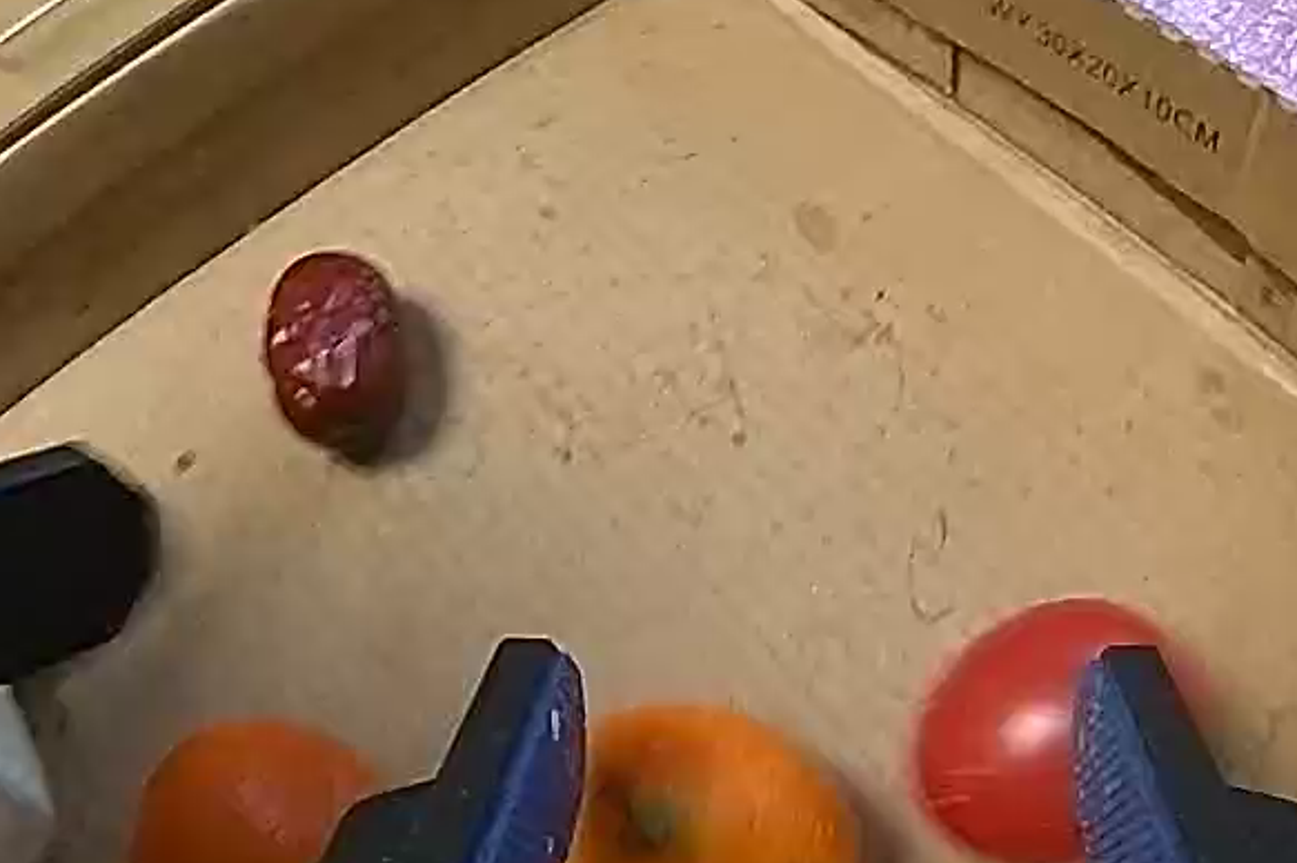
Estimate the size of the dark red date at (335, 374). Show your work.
Actual span ≈ 2.8 cm
Edge pixels: (335, 252), (335, 448)
Apparent span = 448 − 252 = 196 px
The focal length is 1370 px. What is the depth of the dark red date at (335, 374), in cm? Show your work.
Depth = focal length × actual span ÷ apparent span = 1370 × 2.8 ÷ 196 = 19.6 cm
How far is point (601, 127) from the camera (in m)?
0.23
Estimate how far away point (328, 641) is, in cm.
17.4
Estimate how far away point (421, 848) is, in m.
0.09
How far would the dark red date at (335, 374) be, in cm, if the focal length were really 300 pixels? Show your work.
Depth = focal length × actual span ÷ apparent span = 300 × 2.8 ÷ 196 = 4.3 cm
